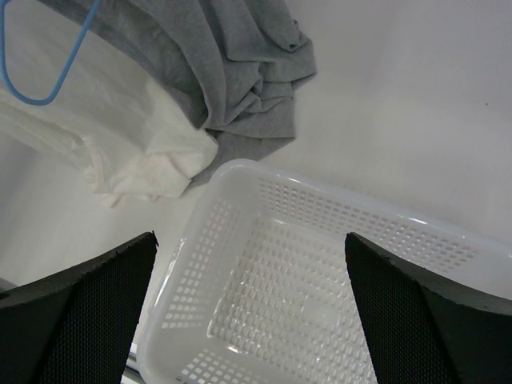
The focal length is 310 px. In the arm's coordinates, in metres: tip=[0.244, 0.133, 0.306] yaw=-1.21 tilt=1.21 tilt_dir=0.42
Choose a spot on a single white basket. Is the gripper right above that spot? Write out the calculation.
Single white basket: at (336, 194)
Going straight down, the gripper lands at: (285, 279)
Error right in the image ~ 0.063 m
Error up in the image ~ 0.080 m
Image right, in the arm's axes = (cos(yaw), sin(yaw)) = (cos(-1.21), sin(-1.21)) = (0.353, -0.936)
Image up, in the arm's axes = (-sin(yaw), cos(yaw)) = (0.936, 0.353)
Move = error right * image right + error up * image up = 0.063 * (0.353, -0.936) + 0.080 * (0.936, 0.353) = (0.097, -0.031) m
Target = tip + move = (0.244, 0.133) + (0.097, -0.031) = (0.341, 0.102) m
Length of the move = sqrt(0.097**2 + (-0.031)**2) = 0.102 m
Lined up (within 0.02 m)? 0.102 >= 0.02, so no
